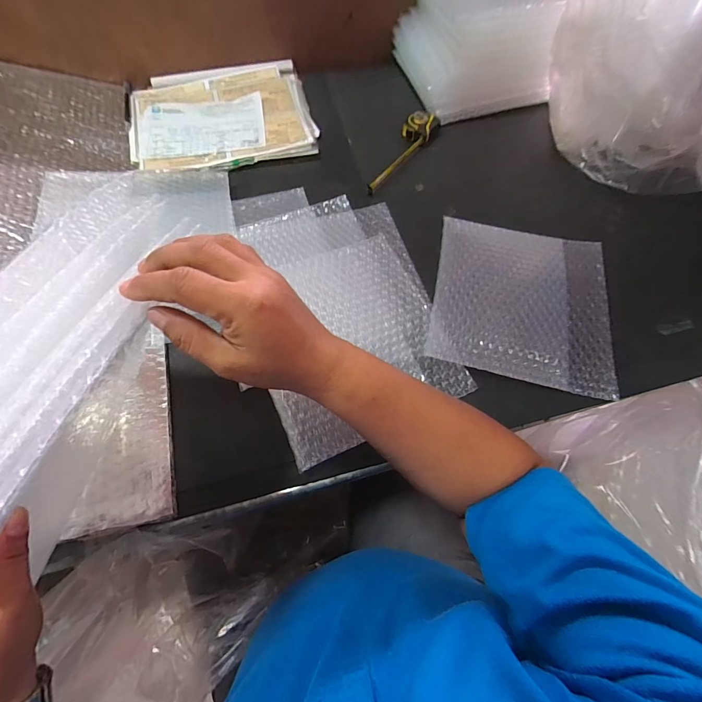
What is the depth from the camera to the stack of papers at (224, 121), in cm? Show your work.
Edge pixels: (129, 131), (309, 108)
Physical size parallel to the image plane ~ 33.8 cm
Size in the image = sqrt((309 - 129)**2 + (131 - 108)**2) = 181 px
Focal length ~ 370 px
Distance = focal length * physical size / size in the image = 370 * 33.8 / 181 = 69.1 cm
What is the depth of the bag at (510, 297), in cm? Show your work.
Edge pixels: (433, 295), (610, 325)
Physical size parallel to the image plane ~ 23.8 cm
Size in the image = sqrt((610 - 433)**2 + (325 - 295)**2) = 180 px
Distance = focal length * physical size / size in the image = 370 * 23.8 / 180 = 48.9 cm
